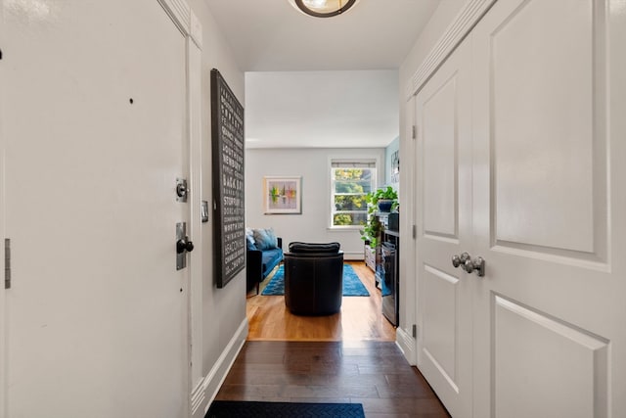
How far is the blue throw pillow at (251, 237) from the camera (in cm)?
437.1
